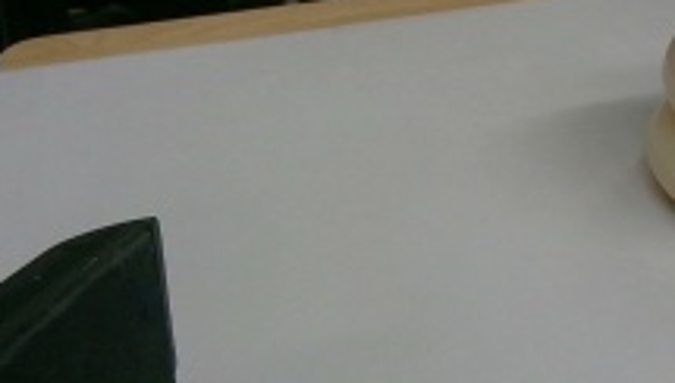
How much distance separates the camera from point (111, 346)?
7.9 centimetres

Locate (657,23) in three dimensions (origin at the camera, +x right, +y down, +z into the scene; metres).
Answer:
(0.203, -0.107, 0.410)

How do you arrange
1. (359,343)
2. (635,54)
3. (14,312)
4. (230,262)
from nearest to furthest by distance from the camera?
(14,312) < (359,343) < (230,262) < (635,54)

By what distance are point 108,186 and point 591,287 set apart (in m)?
0.202

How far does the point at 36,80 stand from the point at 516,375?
0.307 metres

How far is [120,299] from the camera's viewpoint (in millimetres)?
81

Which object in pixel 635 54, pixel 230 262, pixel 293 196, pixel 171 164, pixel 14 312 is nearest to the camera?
pixel 14 312

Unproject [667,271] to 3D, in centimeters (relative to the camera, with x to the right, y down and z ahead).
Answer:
(12.0, 2.9, 23.2)

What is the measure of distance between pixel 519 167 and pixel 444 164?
3.3cm

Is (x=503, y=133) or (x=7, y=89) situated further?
(x=7, y=89)

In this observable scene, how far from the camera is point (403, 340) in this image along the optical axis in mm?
220

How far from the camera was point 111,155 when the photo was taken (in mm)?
325

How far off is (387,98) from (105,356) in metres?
0.287

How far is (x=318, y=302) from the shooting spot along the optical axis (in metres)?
0.237

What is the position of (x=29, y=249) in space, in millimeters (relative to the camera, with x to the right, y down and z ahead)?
(-114, 22, 275)

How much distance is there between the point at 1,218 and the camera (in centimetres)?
29.3

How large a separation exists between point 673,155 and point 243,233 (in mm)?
170

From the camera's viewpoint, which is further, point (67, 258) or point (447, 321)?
point (447, 321)

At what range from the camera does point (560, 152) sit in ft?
0.985

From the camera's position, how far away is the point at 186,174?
30.8 cm

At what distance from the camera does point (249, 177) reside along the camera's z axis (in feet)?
0.994

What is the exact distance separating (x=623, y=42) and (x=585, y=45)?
2.4 centimetres

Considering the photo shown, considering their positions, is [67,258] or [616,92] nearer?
[67,258]
